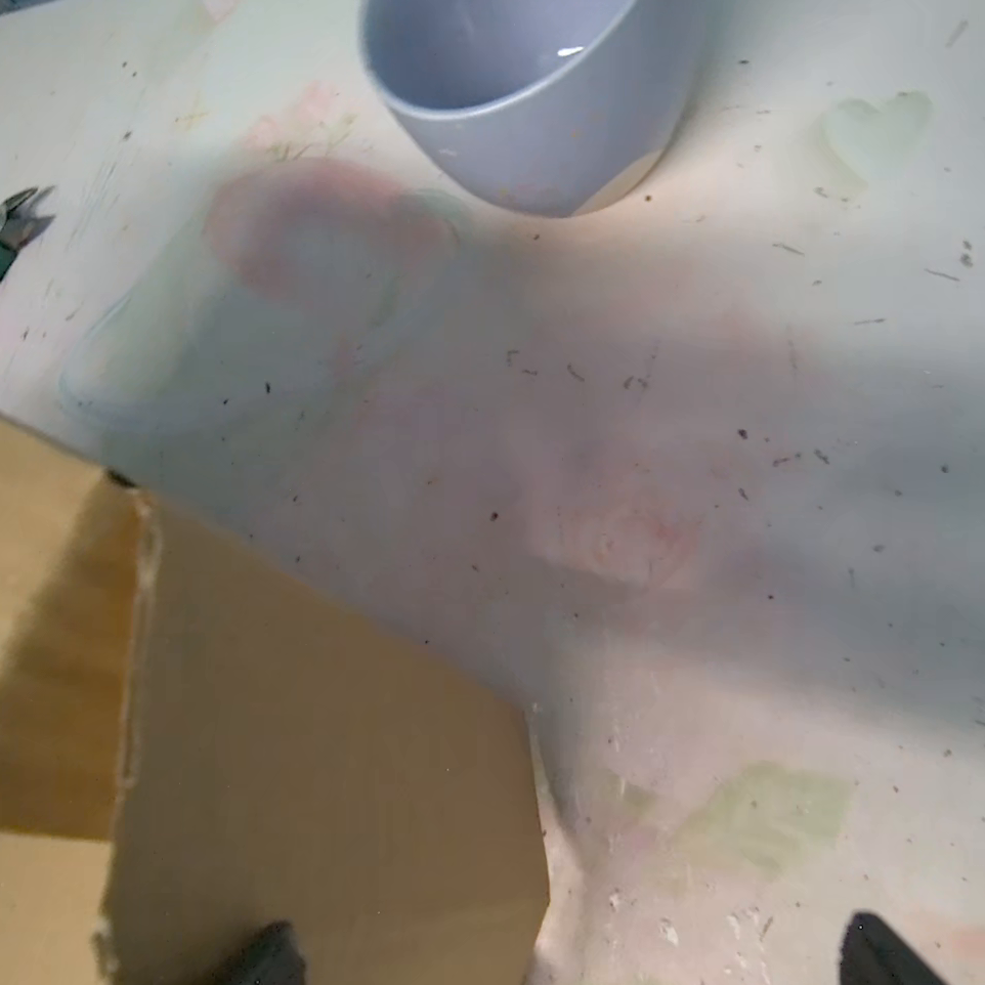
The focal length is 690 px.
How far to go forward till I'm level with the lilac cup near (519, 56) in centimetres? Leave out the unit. 28.2
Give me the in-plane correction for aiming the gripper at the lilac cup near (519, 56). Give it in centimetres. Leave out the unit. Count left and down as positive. [1.7, -13.2]
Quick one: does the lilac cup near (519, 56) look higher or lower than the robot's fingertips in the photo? higher
